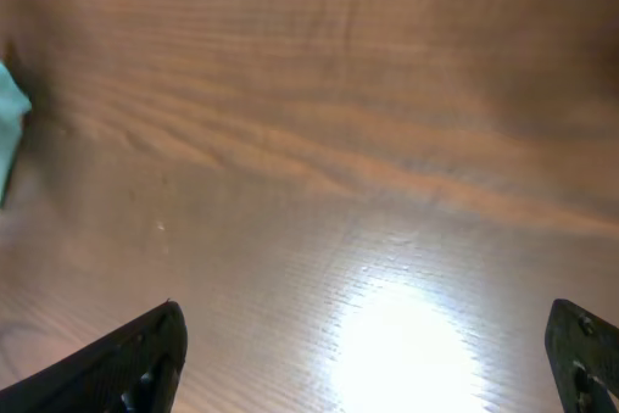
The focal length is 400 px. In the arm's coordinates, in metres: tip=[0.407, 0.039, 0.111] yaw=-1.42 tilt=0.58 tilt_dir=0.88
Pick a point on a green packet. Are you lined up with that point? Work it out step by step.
Green packet: at (1, 102)
Going straight down, the gripper lands at: (452, 259)
Gap right in the image: about -0.394 m
Gap up in the image: about 0.111 m
Image right, in the arm's axes = (cos(yaw), sin(yaw)) = (cos(-1.42), sin(-1.42)) = (0.150, -0.989)
Image up, in the arm's axes = (-sin(yaw), cos(yaw)) = (0.989, 0.150)
Move = gap right * image right + gap up * image up = -0.394 * (0.150, -0.989) + 0.111 * (0.989, 0.150) = (0.051, 0.406) m
Target = tip + move = (0.407, 0.039) + (0.051, 0.406) = (0.458, 0.445) m
Distance to move = sqrt(0.051^2 + 0.406^2) = 0.409 m
Lined up (within 0.02 m)? 0.409 >= 0.02, so no
